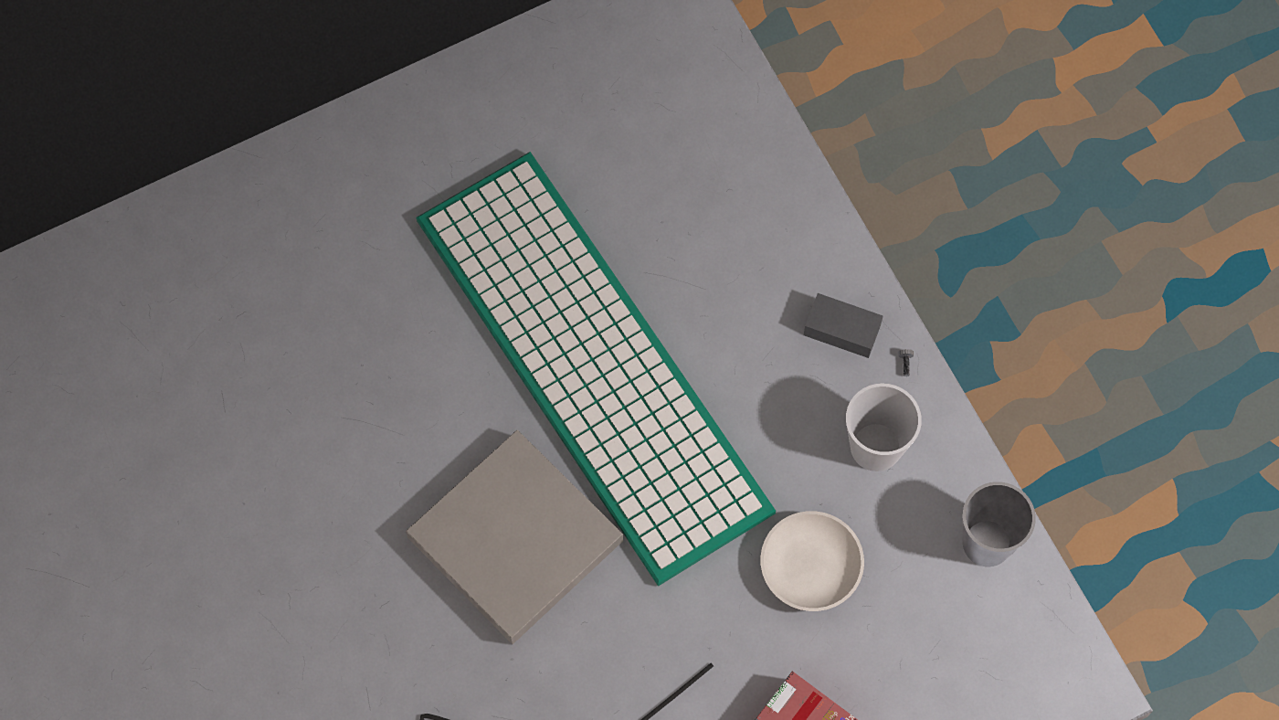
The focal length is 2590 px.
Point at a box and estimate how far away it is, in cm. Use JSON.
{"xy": [514, 536], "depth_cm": 238.3}
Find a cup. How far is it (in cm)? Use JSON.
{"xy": [882, 425], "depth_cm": 244.2}
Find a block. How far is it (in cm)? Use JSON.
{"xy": [842, 325], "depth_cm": 245.3}
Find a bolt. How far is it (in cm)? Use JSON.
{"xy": [906, 356], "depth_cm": 246.0}
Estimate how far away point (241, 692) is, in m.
2.359
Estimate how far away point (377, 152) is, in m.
2.543
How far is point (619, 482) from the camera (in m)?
2.409
